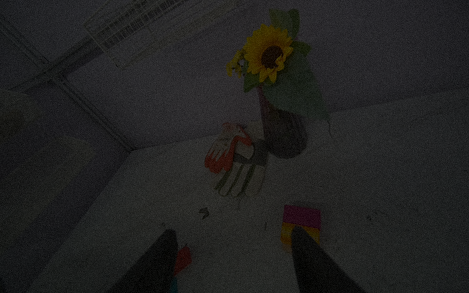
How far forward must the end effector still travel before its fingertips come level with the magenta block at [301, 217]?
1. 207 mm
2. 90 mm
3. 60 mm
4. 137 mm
4
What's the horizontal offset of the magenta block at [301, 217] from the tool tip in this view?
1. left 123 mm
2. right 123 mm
2
